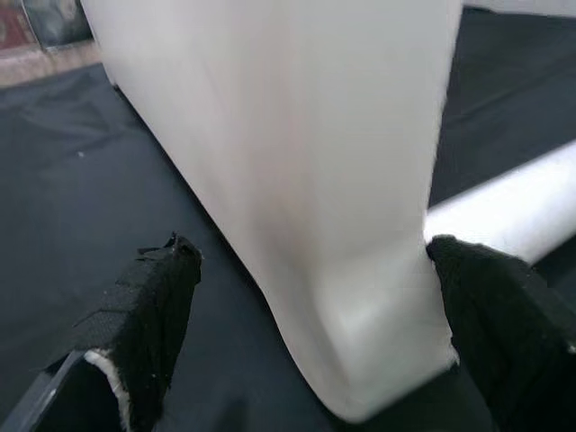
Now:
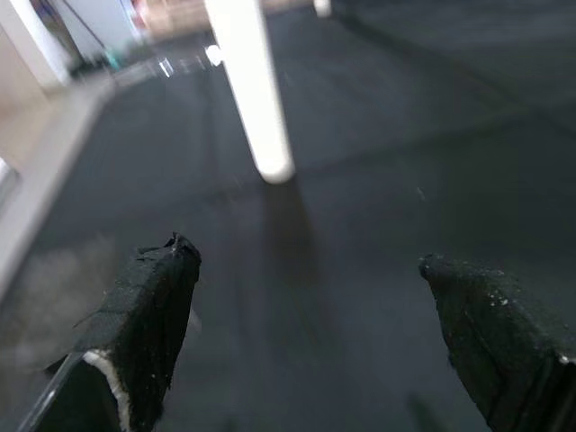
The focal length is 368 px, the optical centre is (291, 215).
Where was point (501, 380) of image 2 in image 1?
on the gripper
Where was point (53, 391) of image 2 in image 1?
on the gripper
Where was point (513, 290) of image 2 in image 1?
on the gripper
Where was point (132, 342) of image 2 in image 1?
on the gripper
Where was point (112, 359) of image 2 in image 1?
on the gripper
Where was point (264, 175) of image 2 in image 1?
out of view
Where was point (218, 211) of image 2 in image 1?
out of view
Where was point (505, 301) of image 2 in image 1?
on the gripper
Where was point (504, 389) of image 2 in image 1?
on the gripper
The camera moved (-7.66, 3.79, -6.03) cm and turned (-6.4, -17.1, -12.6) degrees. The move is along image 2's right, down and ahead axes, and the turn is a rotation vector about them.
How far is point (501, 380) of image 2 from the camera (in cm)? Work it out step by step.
Same point in image 1: it moves with the camera, so can't triangulate
Depth by eye: about 7.1 cm
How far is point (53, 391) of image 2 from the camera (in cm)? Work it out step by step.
Same point in image 1: it moves with the camera, so can't triangulate
Depth by eye: about 5.2 cm
